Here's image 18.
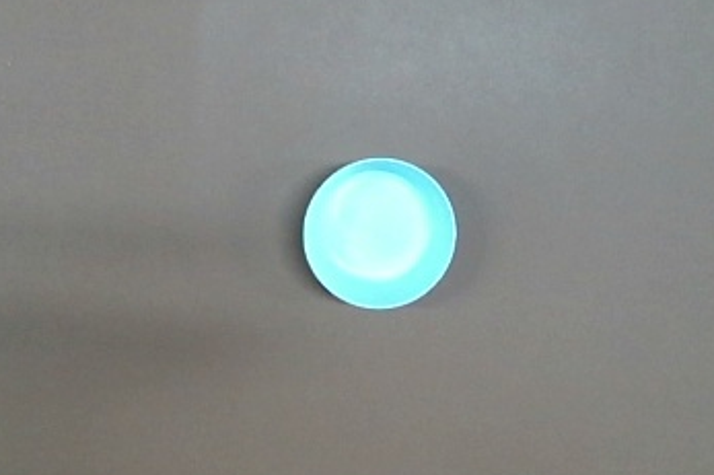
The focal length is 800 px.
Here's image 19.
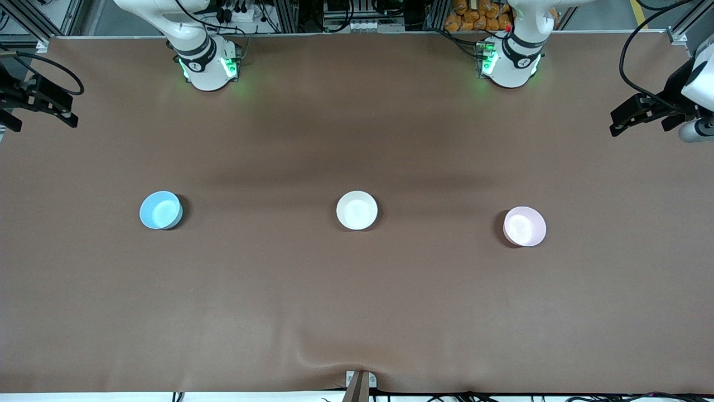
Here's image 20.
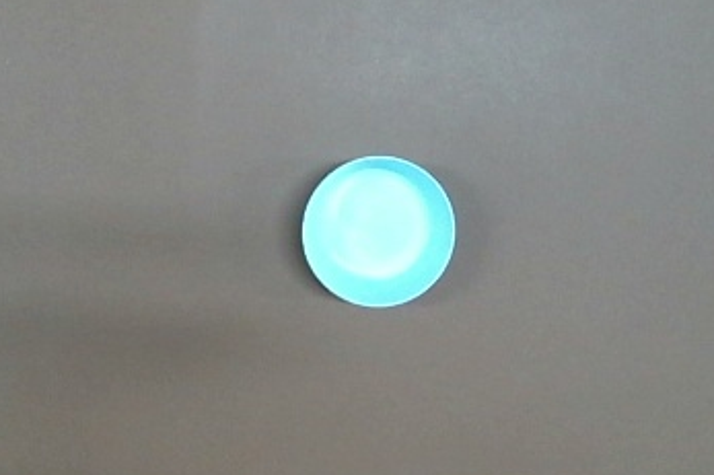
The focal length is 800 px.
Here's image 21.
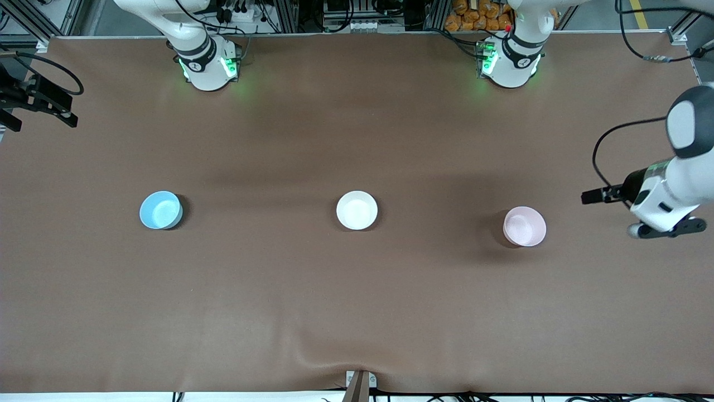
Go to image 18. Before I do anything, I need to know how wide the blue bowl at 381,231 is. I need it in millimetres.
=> 124 millimetres
